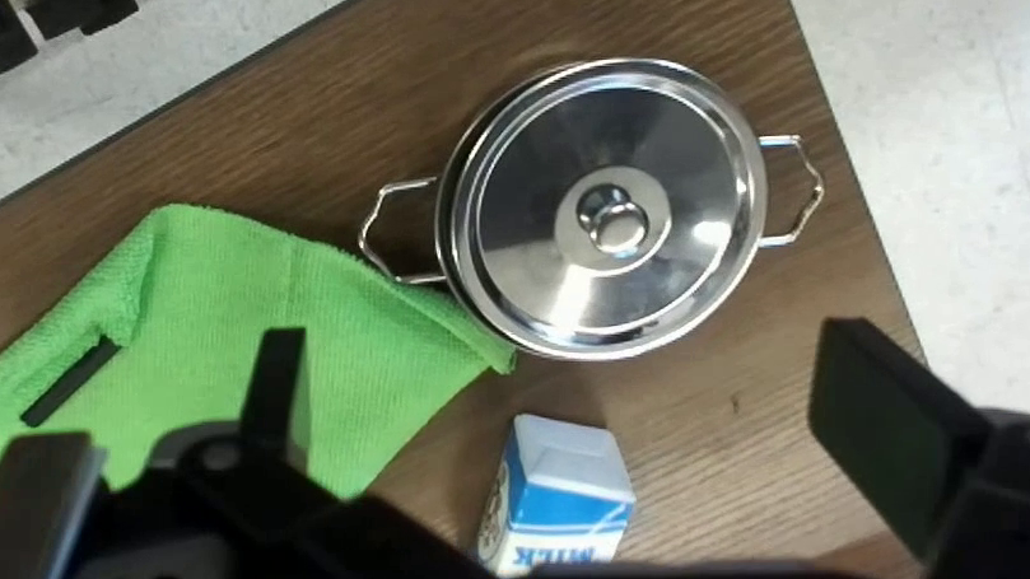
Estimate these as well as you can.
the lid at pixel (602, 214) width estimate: 10.1cm
